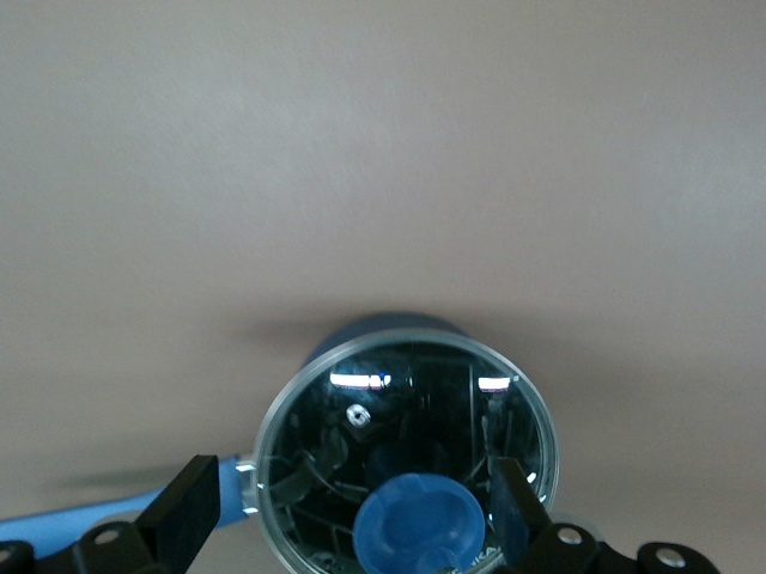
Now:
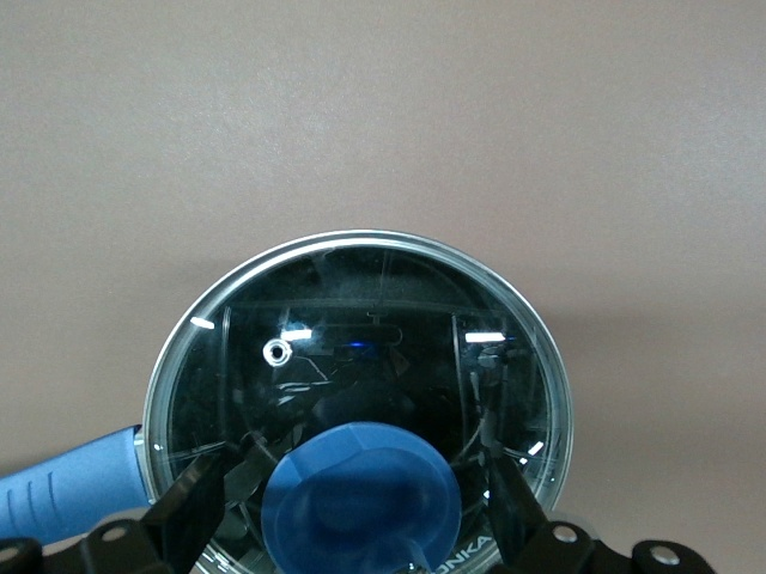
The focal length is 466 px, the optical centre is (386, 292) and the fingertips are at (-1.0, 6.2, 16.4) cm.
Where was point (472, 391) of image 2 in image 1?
[481, 432]
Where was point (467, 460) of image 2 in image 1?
[476, 485]
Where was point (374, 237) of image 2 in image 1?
[414, 332]
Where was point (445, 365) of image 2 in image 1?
[461, 411]
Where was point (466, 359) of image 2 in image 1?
[478, 406]
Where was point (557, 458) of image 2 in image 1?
[547, 484]
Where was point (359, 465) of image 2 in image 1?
[419, 500]
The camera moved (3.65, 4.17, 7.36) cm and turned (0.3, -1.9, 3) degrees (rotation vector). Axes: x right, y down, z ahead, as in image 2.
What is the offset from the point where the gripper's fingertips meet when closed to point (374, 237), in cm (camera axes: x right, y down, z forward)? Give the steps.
Match in image 1: (414, 332)
Lens distortion: small
Corrected for the turn = (414, 332) rotated by (-0.3, 1.9, -3) degrees = (432, 333)
Disparity in y = 333 - 237 = 96 px
Pixels from centre = 333 - 292 = 41 px
Depth = (focal length * move down - pixels from centre * move ahead) / disparity = (466 * 4.17 - 41 * 7.36) / 96 = (1943.22 - 301.76) / 96 = 1641.46 / 96 = 17.1 cm
Right of the camera = (x - centre x) * depth / focal length = (374 - 386) * 17.1 / 466 = -0.4 cm
Down from the camera = (y - centre y) * depth / focal length = (237 - 292) * 17.1 / 466 = -2.0 cm
From the fingertips = (right, down, depth) - fingertips = (-0.4, -2.0, 17.1) - (-1.0, 6.2, 16.4) = (0.6, -8.2, 0.7) cm
Between the fingers? no
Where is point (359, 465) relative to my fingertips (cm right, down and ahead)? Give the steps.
Match in image 1: (419, 500)
Lens distortion: small
Corrected for the turn = (419, 500) rotated by (-0.3, 1.9, -3) degrees = (446, 501)
Disparity in x = 446 - 359 = 87 px
Pixels from centre = 446 - 386 = 60 px
Depth = (focal length * move right - pixels from centre * move ahead) / disparity = (466 * 3.65 - 60 * 7.36) / 87 = (1700.9 - 441.6) / 87 = 1259.3 / 87 = 14.5 cm
Right of the camera = (x - centre x) * depth / focal length = (359 - 386) * 14.5 / 466 = -0.8 cm
Down from the camera = (y - centre y) * depth / focal length = (465 - 292) * 14.5 / 466 = 5.4 cm
From the fingertips = (right, down, depth) - fingertips = (-0.8, 5.4, 14.5) - (-1.0, 6.2, 16.4) = (0.2, -0.8, -1.9) cm
Between the fingers? yes
